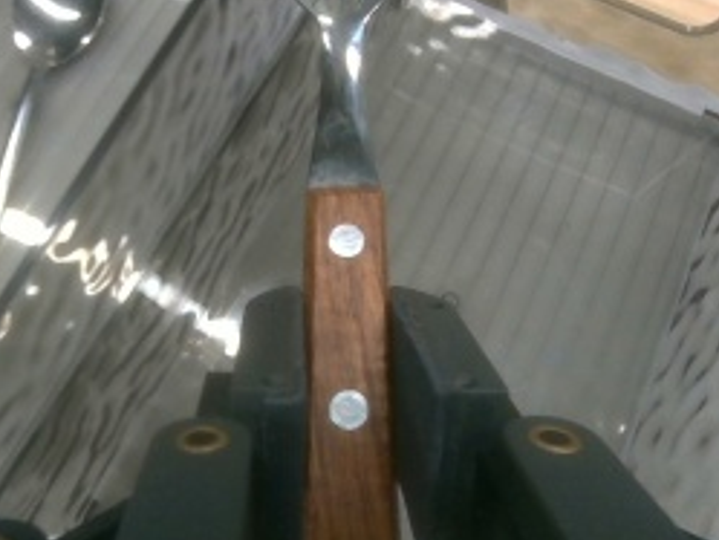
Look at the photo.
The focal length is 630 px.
distance from camera to the surface at <278, 414> - 6.4 cm
distance from camera to the surface at <547, 140> - 26.5 cm
distance from camera to the surface at <714, 486> - 17.0 cm
distance from camera to the surface at <246, 36> - 22.1 cm
